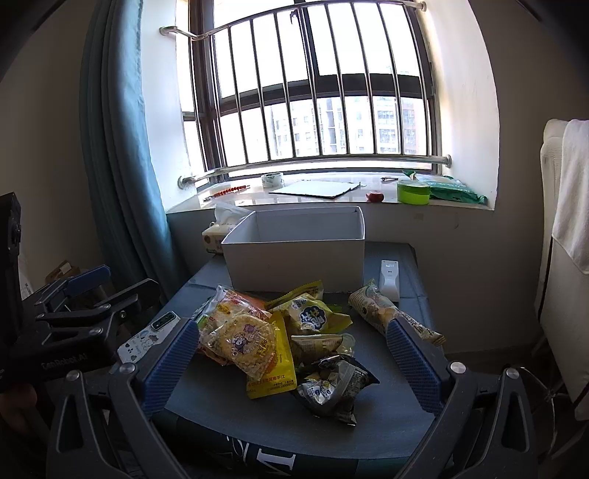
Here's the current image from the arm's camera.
[request] How far apart are the surface at (161,212) and the surface at (399,272) in real space, point to point, in mm? A rough figure will do. Just the number.
[reply] 794
[request] What depth does the camera see the surface at (466,261) at, in mm? A rough figure will do. Just the number.
[reply] 573
[request] depth of the surface at (399,272)
Measure in mm. A rough figure will do. Just the number.
[reply] 488
